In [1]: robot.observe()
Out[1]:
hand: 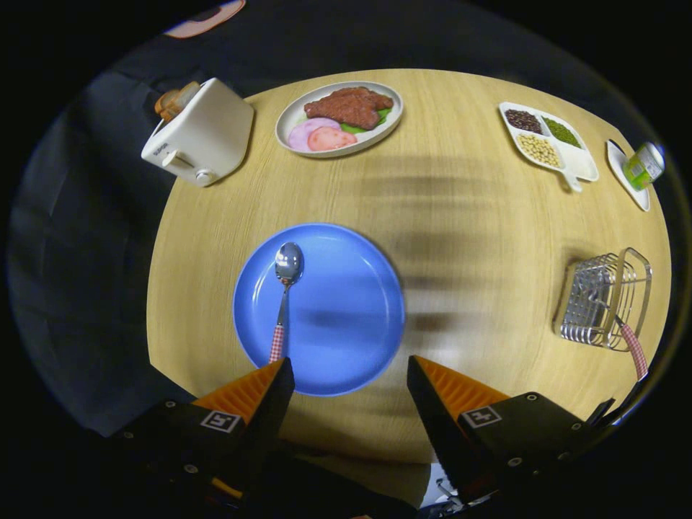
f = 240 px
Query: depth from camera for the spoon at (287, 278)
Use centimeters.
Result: 27.3 centimeters
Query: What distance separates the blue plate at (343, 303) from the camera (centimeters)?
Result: 25.0 centimeters
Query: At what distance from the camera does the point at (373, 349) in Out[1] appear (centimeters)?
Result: 22.6 centimeters
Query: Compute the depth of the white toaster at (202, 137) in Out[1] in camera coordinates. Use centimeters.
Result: 25.9 centimeters
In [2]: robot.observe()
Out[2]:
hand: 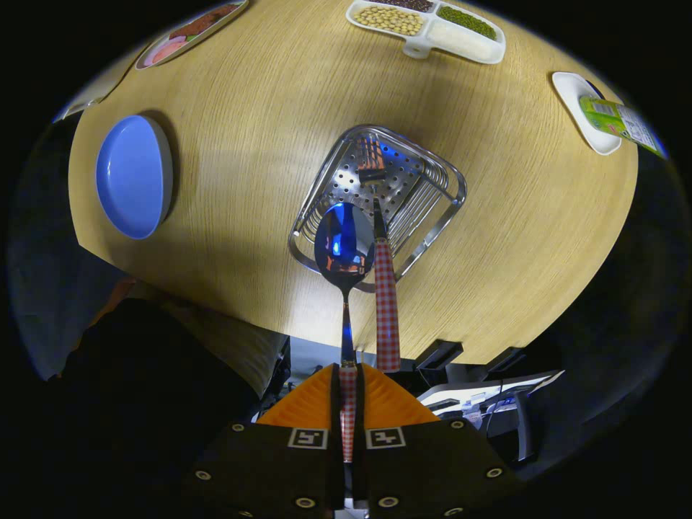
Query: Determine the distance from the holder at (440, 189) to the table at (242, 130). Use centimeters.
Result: 20.1 centimeters
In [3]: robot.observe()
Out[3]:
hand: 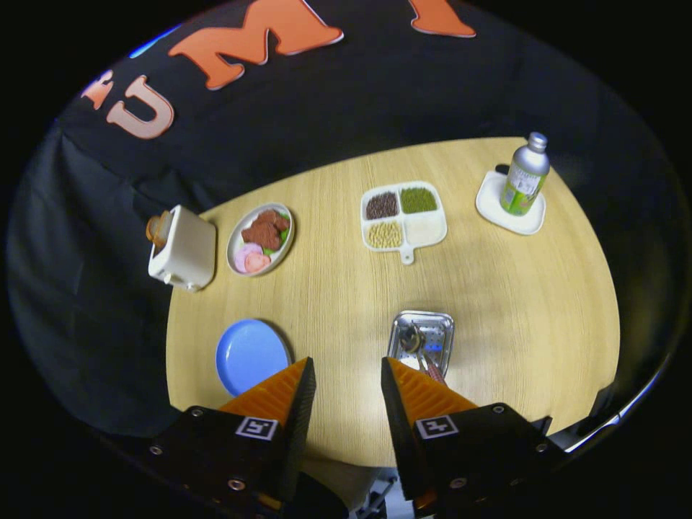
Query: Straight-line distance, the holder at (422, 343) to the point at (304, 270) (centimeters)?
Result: 27.1 centimeters
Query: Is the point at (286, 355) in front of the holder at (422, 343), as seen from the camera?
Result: no
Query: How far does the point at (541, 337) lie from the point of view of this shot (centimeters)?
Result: 24.5 centimeters
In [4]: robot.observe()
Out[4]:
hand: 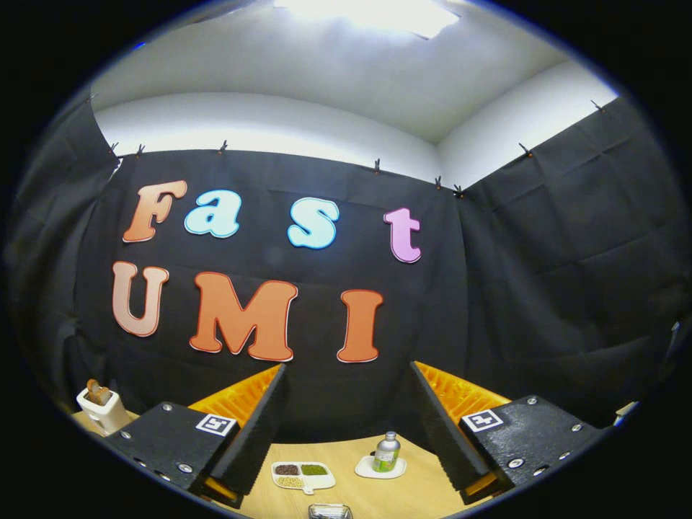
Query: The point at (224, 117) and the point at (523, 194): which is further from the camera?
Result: the point at (224, 117)
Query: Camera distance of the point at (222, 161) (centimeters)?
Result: 87.6 centimeters
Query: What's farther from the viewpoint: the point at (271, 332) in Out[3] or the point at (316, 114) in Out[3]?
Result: the point at (316, 114) in Out[3]
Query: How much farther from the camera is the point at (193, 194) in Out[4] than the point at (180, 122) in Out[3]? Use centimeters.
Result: 33.9 centimeters
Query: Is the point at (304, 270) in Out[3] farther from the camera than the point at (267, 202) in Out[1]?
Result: yes
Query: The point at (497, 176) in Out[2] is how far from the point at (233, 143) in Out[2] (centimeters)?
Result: 26.2 centimeters
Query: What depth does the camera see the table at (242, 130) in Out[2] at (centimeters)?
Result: 18.5 centimeters
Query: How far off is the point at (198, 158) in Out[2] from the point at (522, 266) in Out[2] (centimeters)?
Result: 40.7 centimeters
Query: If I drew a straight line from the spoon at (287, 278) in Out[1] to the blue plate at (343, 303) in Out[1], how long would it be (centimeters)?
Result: 7.5 centimeters
